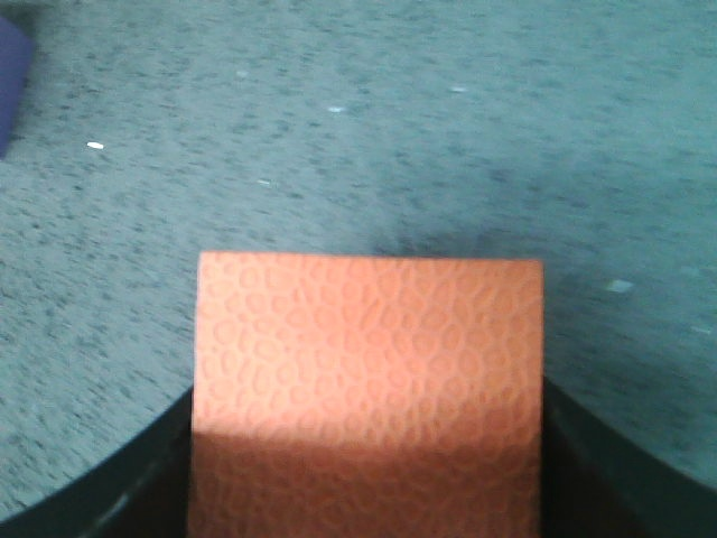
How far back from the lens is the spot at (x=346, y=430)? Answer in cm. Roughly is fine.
9
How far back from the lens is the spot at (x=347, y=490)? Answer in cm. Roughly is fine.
9
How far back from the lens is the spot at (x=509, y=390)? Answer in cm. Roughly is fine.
9
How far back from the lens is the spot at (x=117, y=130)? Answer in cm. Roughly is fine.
25
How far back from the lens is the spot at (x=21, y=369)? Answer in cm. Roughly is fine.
23
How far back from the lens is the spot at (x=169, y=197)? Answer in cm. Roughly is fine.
24
